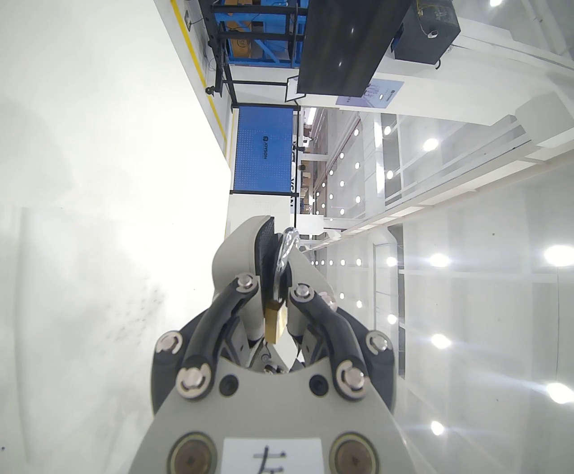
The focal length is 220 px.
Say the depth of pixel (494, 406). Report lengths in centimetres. 407.6 centimetres.
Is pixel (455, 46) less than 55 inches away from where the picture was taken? Nope.
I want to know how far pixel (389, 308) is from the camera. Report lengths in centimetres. 712.1 centimetres.
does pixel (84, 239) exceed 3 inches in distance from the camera Yep.
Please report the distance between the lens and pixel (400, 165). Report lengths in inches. 262.8 inches.
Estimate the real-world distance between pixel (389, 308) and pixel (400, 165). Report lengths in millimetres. 4688 millimetres.
